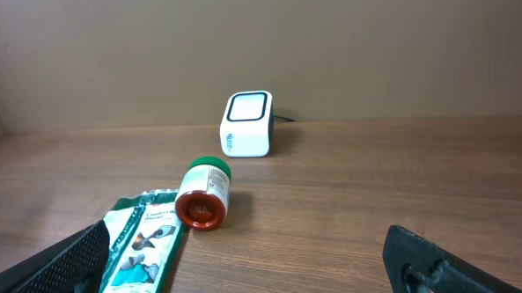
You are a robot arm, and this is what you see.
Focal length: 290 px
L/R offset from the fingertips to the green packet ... Left 128 millimeters.
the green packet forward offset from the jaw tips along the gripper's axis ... 205 millimeters.
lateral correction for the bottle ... Left.
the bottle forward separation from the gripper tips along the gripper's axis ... 203 millimeters.
